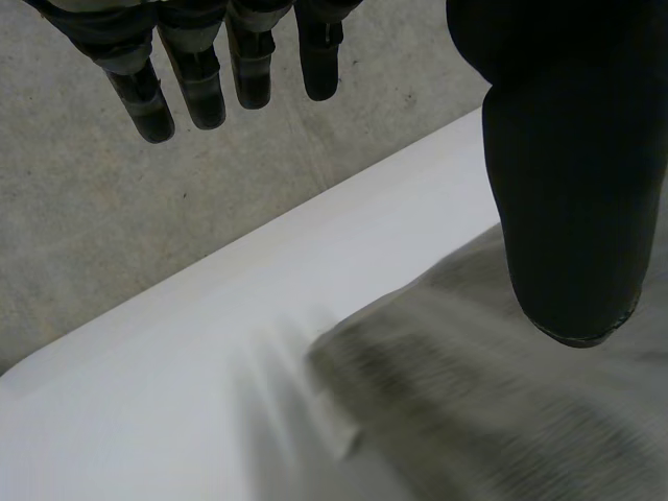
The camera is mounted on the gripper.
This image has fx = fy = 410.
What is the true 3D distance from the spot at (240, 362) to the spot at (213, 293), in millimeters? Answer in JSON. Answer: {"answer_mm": 182}
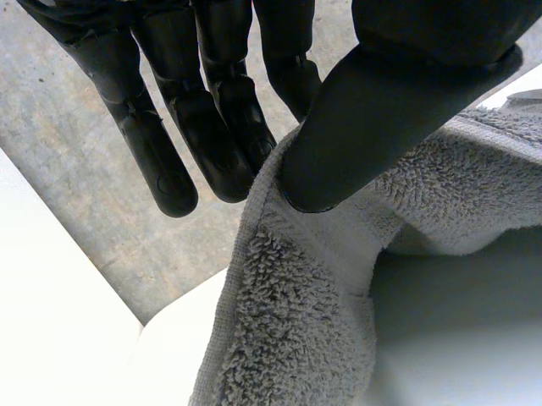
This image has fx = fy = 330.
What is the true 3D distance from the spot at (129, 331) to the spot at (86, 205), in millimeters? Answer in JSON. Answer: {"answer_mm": 245}
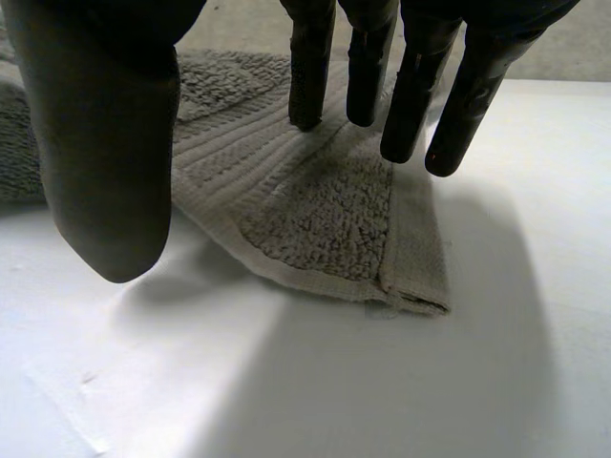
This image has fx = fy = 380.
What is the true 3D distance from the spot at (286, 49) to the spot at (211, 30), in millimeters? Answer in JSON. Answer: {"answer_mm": 149}
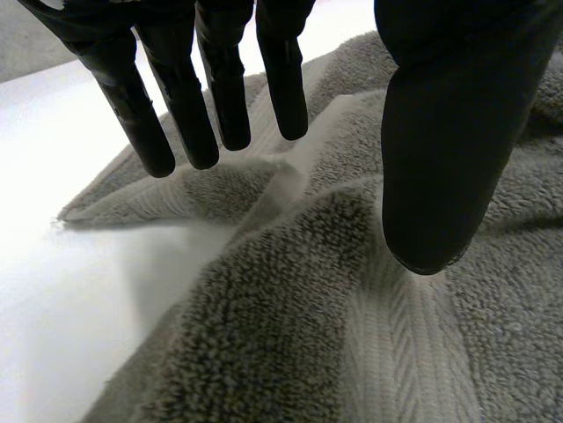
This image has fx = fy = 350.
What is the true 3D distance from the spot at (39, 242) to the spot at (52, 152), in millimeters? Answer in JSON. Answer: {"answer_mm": 138}
